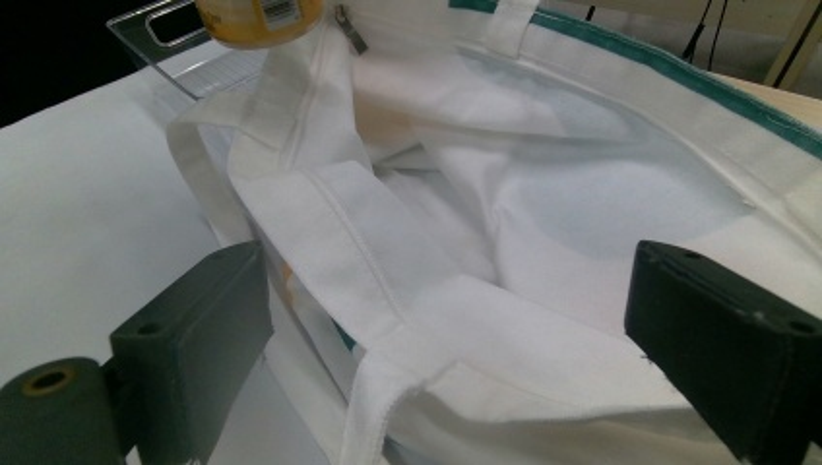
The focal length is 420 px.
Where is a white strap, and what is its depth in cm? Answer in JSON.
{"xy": [512, 33], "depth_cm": 23.9}
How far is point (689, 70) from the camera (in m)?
0.199
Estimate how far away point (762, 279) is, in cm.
17.5
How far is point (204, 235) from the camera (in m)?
0.308
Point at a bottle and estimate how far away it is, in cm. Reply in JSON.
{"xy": [247, 24], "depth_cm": 20.8}
